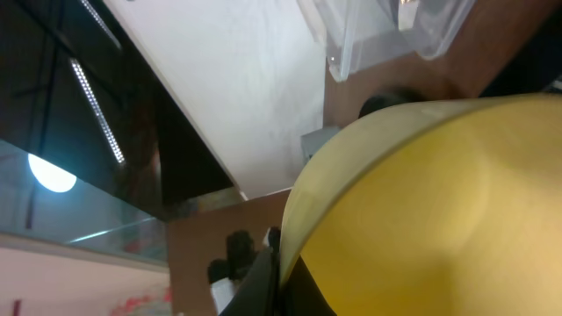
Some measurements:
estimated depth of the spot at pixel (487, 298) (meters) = 0.13
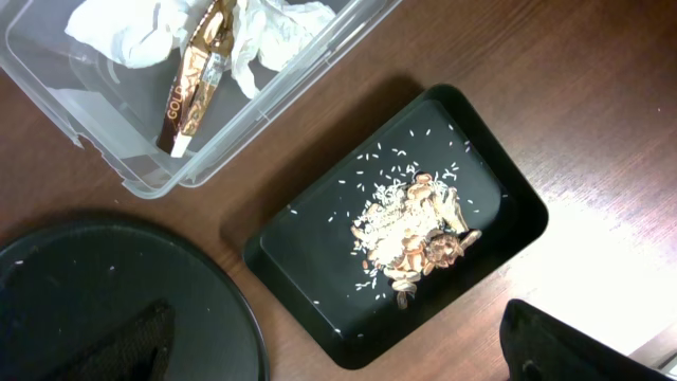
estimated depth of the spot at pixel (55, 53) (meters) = 0.31
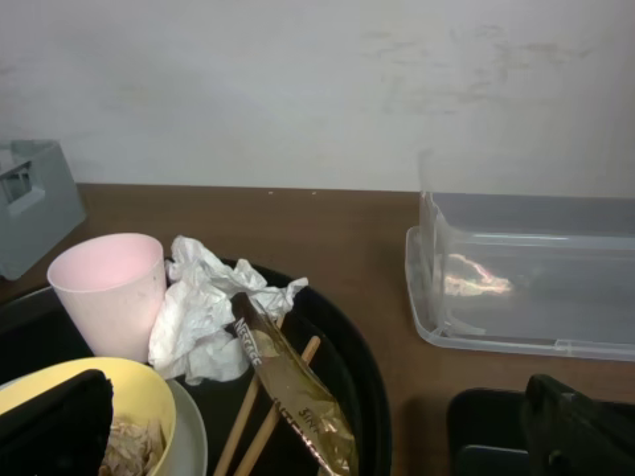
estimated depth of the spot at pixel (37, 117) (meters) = 0.63
